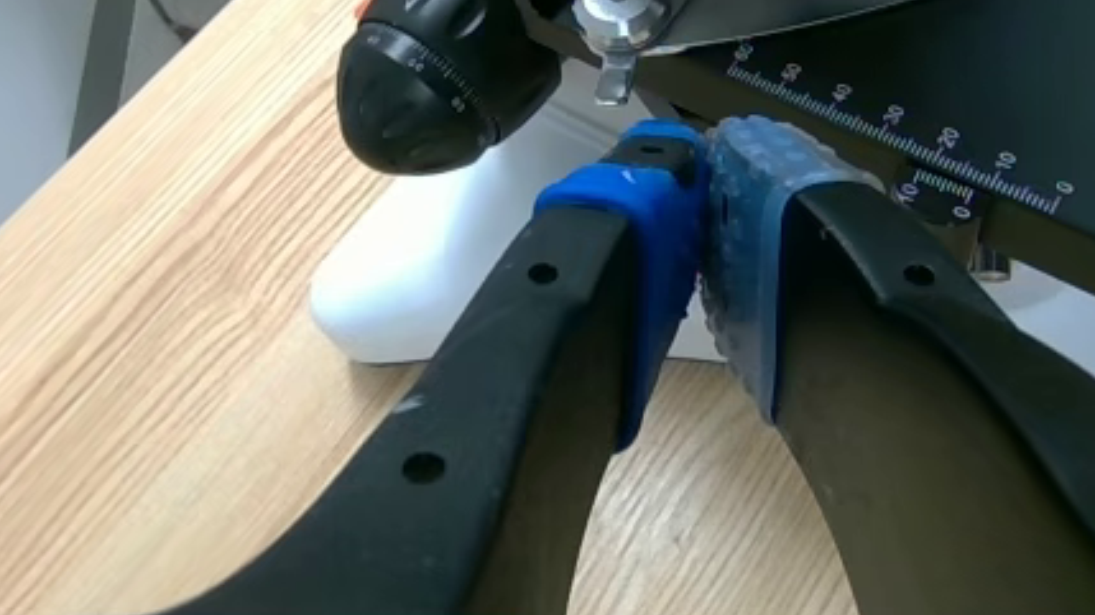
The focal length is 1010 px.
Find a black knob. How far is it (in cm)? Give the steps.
Position in the image: (440, 75)
Opposite edges: (374, 1), (507, 135)
Size in the image = sqrt((507 - 374)^2 + (135 - 1)^2) = 189 px
Actual size: about 4.9 cm
Depth = focal length * actual size / size in the image = 1010 * 4.9 / 189 = 26.2 cm
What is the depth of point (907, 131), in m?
0.17
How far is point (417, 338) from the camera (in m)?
0.34
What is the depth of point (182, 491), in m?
0.36
